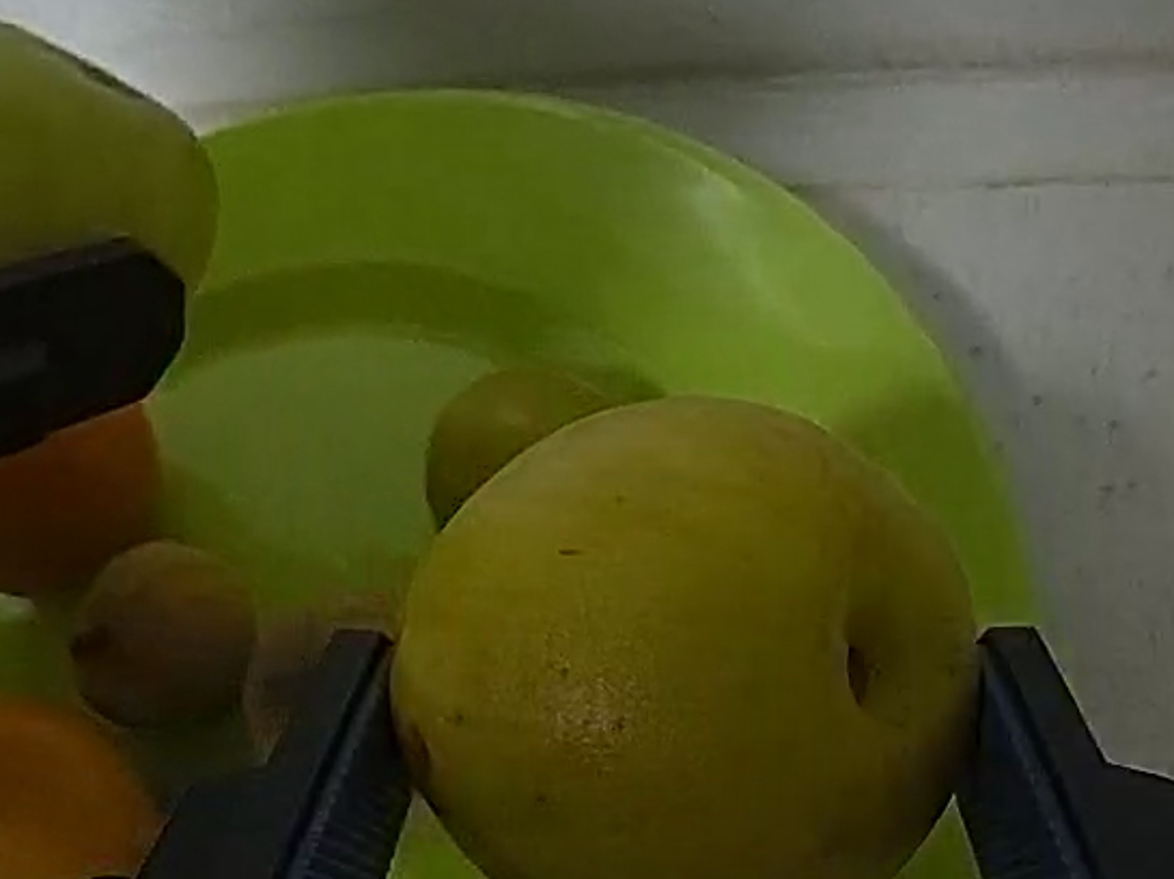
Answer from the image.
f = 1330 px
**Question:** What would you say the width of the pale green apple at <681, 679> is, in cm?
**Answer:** About 4.7 cm.

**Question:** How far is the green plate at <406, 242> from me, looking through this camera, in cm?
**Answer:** Maybe 22.5 cm.

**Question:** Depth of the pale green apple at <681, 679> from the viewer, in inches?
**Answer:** It's 3.8 in away.

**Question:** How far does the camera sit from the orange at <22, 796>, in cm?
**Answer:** Maybe 14.8 cm.

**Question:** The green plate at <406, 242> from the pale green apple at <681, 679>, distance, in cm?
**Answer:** Close to 14.3 cm.

